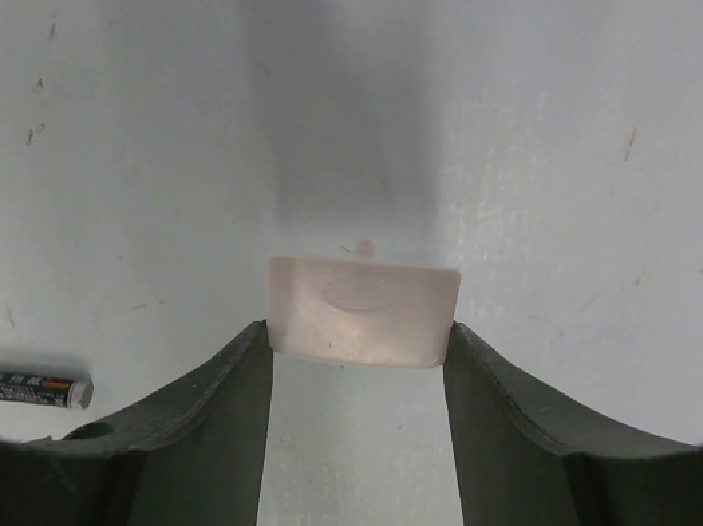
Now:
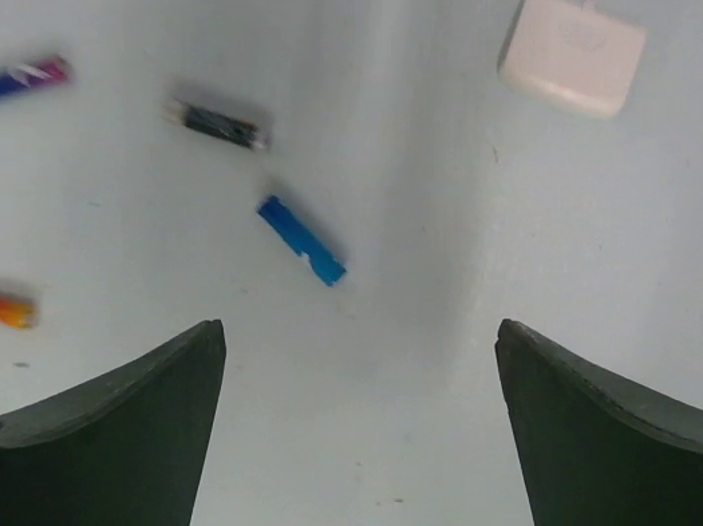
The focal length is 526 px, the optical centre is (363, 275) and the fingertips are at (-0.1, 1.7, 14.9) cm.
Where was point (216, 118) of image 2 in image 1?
[17, 389]
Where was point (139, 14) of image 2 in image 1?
out of view
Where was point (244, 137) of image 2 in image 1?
[56, 400]
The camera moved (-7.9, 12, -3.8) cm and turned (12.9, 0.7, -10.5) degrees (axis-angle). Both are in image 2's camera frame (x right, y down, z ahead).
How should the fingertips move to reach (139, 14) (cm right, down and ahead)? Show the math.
Same point in image 1: out of view, so can't triangulate
Depth ≈ 20.2 cm
Right of the camera ≈ -8.7 cm
Down from the camera ≈ -10.2 cm
From the fingertips = (right, down, depth) - fingertips = (-8.7, -10.2, 20.2) - (-0.1, 1.7, 14.9) = (-8.6, -11.9, 5.3) cm
Is that point where the fingertips would close? no
